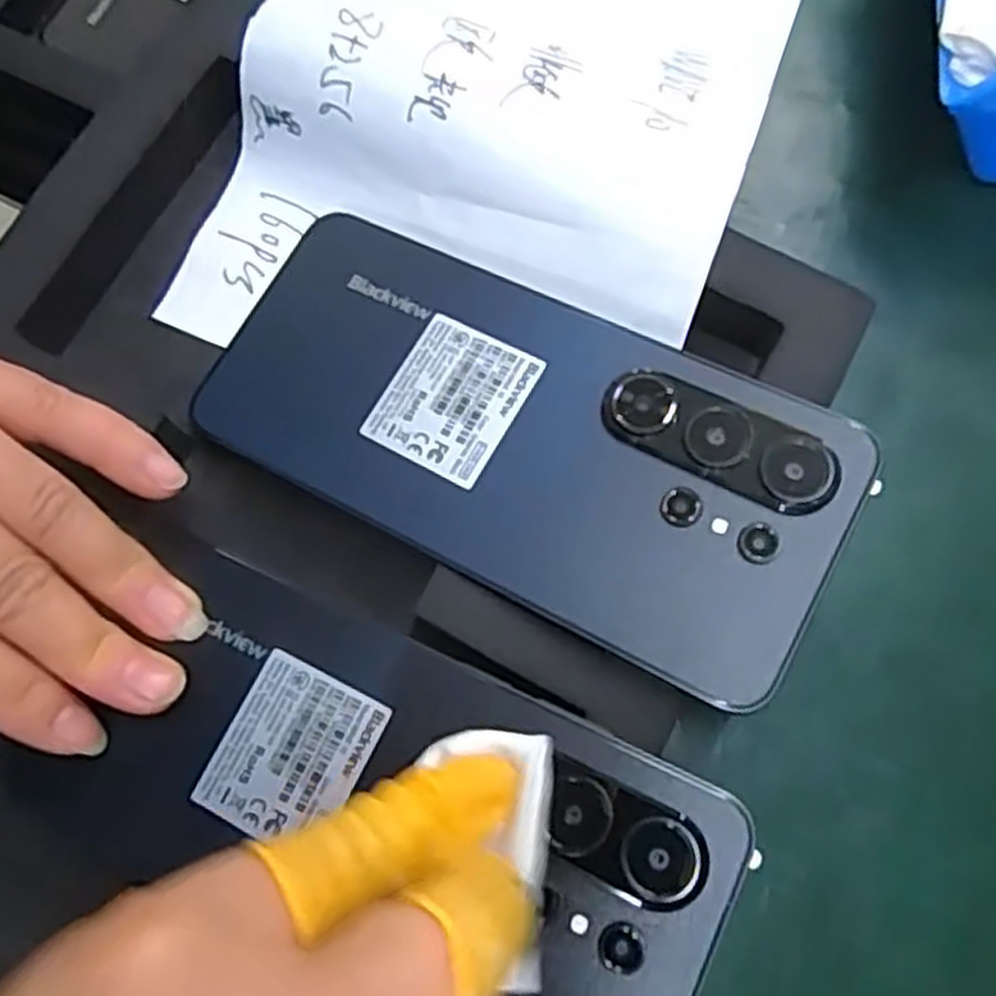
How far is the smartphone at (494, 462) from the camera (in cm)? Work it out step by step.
Edges: (254, 309), (820, 592)
Physical size parallel to the image plane ≈ 16.3 cm
Size in pixels = √((820 - 254)² + (592 - 309)²) = 633 px
Focal length ≈ 880 px
Depth = focal length × physical size / size in pixels = 880 × 16.3 / 633 = 22.7 cm
